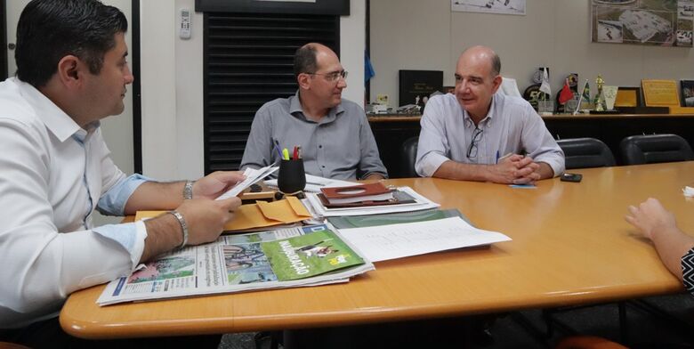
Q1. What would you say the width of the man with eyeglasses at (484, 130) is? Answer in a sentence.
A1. I'd say 1.7ft.

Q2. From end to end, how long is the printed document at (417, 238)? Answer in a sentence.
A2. I'd guess 1.1ft.

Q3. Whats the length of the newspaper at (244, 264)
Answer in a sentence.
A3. That's around 1.6ft.

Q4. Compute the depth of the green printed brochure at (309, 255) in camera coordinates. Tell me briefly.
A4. Somewhere near 4.3ft.

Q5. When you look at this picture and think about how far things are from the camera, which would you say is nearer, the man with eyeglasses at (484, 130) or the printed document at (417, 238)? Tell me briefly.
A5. Should be the printed document.

